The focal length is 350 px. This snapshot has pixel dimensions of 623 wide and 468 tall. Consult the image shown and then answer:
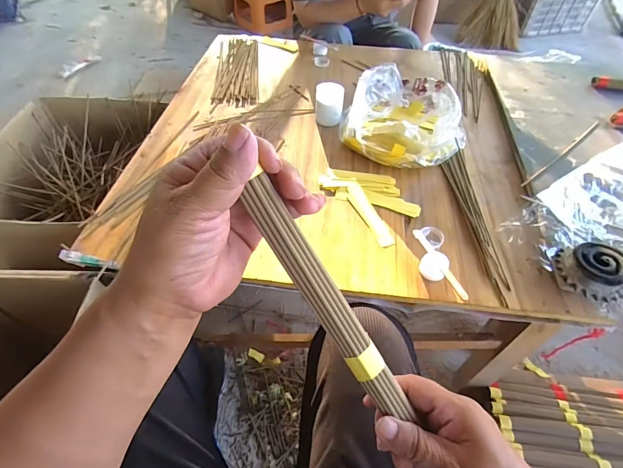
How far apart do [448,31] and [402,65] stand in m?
1.353

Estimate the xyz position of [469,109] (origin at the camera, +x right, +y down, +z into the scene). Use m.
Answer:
(0.347, -0.274, 0.776)

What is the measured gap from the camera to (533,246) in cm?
52.9

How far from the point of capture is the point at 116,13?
198.1cm

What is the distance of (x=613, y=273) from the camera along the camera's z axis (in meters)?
0.454

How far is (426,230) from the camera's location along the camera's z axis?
21.67 inches

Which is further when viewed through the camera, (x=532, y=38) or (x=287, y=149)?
(x=532, y=38)

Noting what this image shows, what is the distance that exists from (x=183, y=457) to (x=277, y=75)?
773 millimetres

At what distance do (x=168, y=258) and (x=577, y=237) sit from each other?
1.880 feet

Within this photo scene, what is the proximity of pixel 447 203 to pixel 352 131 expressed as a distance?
8.20 inches

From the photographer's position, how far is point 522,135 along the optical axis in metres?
0.693

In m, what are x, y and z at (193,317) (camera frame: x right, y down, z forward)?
(-0.071, 0.050, 0.211)

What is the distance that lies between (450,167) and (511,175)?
0.361 feet

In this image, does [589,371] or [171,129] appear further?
[589,371]

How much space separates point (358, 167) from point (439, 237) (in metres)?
0.198

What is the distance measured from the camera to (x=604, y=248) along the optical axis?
48.2 cm

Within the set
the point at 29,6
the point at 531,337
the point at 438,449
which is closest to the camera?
the point at 438,449

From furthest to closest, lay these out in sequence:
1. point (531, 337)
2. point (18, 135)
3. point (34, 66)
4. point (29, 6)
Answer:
point (29, 6)
point (34, 66)
point (18, 135)
point (531, 337)

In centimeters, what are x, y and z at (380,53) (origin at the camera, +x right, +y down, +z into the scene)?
(18.8, -49.4, 96.7)

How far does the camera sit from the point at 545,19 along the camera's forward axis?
196.5 centimetres

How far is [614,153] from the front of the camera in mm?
639

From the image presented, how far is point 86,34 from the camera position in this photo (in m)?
1.809

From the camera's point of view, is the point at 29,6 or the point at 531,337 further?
the point at 29,6
